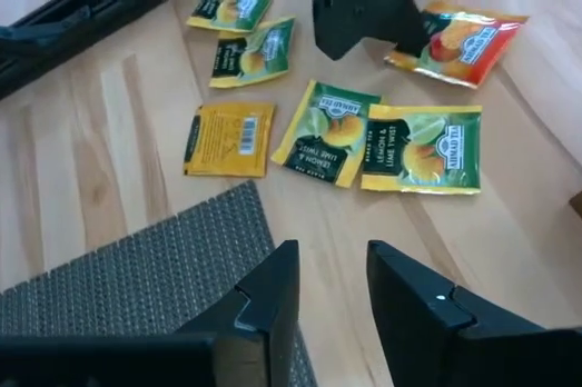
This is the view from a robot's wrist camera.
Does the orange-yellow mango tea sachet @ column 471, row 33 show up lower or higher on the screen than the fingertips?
higher
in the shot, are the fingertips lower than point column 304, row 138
yes
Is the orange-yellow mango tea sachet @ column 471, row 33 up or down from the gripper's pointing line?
up
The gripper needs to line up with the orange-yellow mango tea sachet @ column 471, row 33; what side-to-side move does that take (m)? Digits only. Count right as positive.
0.11
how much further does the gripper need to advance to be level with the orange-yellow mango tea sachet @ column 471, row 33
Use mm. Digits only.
194
